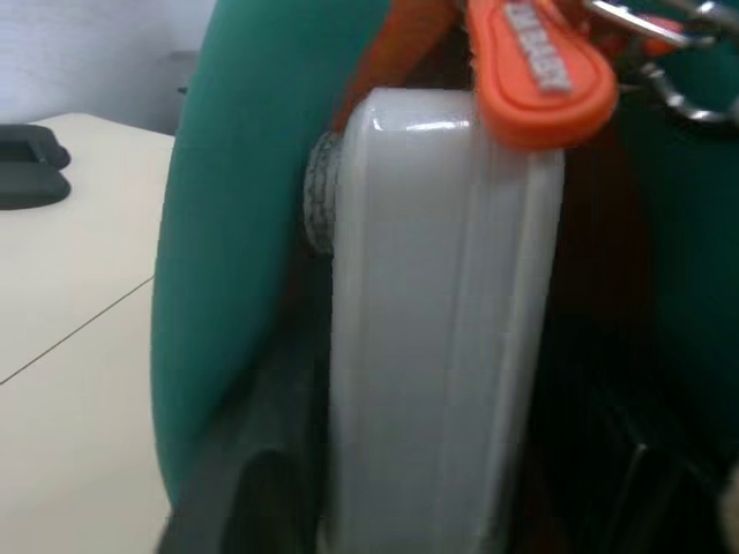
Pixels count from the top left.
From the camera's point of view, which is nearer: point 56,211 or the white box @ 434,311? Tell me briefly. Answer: Closer: the white box @ 434,311
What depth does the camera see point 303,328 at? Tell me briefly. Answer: It's roughly 2.6 in from the lens.
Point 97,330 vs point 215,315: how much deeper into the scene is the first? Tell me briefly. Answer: The gap is 9.4 in.
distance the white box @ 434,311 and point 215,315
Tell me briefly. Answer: 1.2 in
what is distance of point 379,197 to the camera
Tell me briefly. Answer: Its depth is about 2.3 in.
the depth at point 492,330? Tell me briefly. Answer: Its depth is about 2.3 in.
